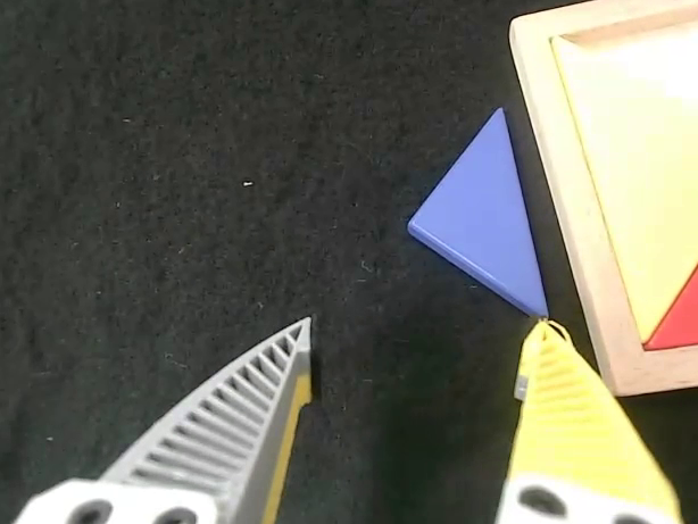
(1) How far does the spot at pixel x=321, y=53 lie from the point of view of this shot?
Solution: 0.179 m
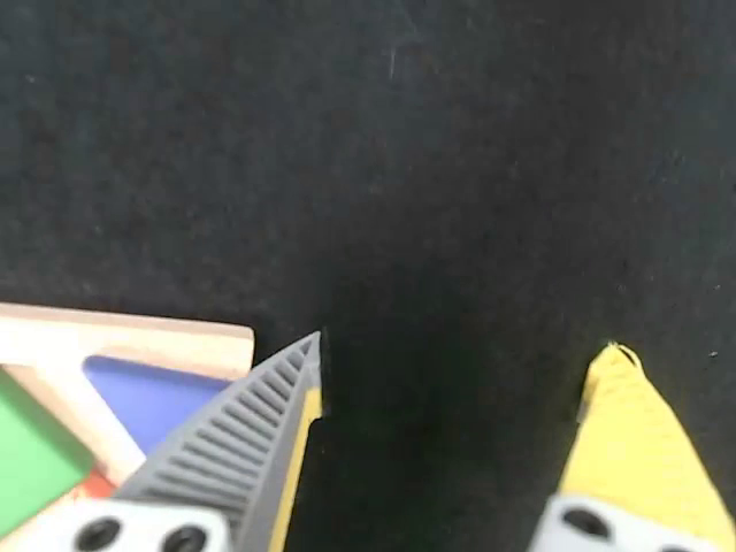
(2) How far does the spot at pixel x=109, y=208 lie from the point of view of this shot?
Solution: 0.107 m
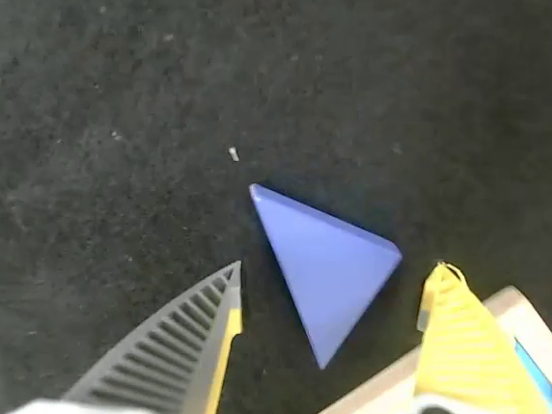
(3) How far does the spot at pixel x=392, y=371 lie from the point of view of this shot?
Solution: 0.154 m
